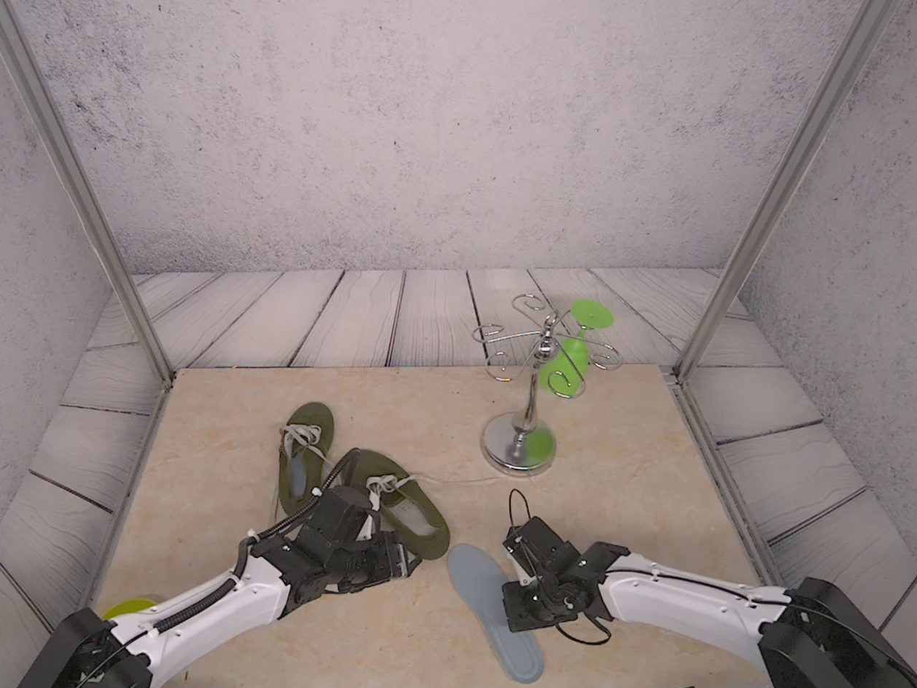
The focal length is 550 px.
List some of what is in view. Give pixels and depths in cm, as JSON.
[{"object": "grey insole left one", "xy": [479, 580], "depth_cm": 92.2}, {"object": "olive green shoe", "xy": [304, 440], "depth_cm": 102.4}, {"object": "olive green shoe near stand", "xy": [395, 494], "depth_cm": 95.3}, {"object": "chrome metal stand", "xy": [524, 441], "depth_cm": 107.8}]
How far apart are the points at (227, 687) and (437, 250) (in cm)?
82.6
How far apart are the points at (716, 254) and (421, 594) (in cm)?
84.6
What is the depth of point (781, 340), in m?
0.97
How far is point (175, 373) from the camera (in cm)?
125.8
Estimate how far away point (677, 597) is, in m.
0.54
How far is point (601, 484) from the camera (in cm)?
104.2
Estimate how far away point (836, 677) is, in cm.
43.0
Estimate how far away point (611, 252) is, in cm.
105.2
